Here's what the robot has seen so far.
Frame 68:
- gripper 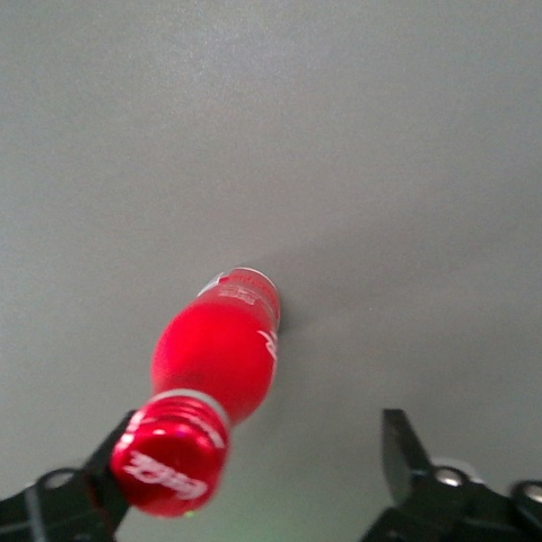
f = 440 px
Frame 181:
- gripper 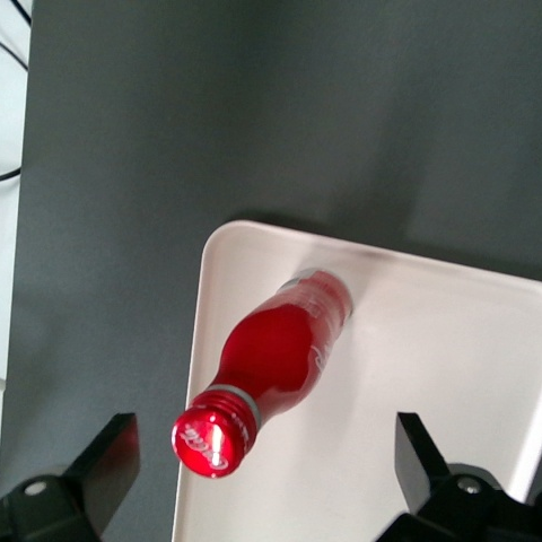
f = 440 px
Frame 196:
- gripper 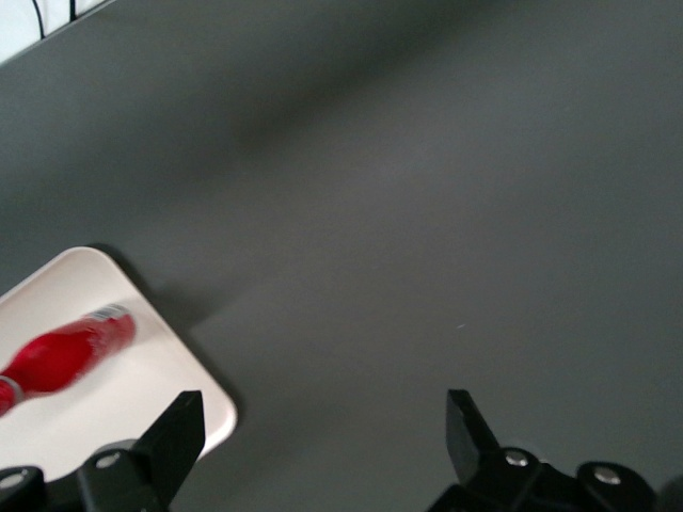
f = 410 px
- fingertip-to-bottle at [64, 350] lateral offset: 224 mm left
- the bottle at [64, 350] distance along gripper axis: 175 mm
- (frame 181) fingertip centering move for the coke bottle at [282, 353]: 6 mm right, then 8 mm up
